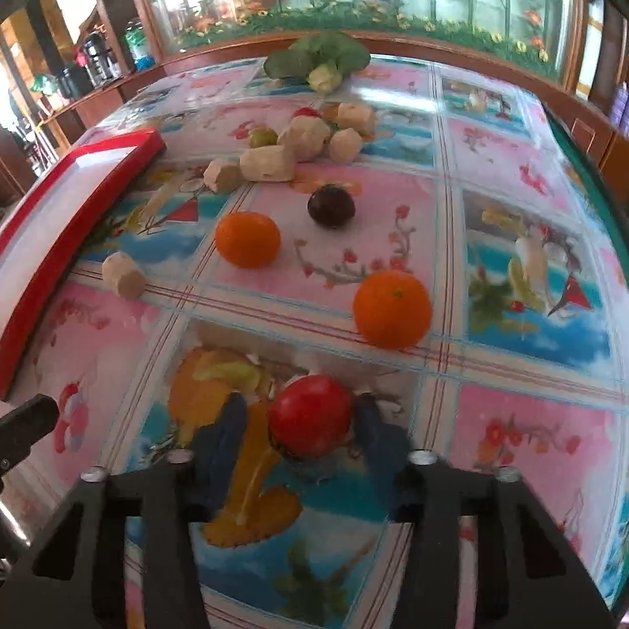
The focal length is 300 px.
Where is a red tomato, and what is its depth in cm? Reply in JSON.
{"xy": [310, 420], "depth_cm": 10.2}
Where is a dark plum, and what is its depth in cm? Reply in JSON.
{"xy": [330, 206], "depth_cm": 16.0}
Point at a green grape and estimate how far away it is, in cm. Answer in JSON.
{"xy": [262, 137], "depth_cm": 20.5}
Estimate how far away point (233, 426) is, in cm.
9.3
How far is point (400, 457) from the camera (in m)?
0.076
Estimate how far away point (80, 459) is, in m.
0.122
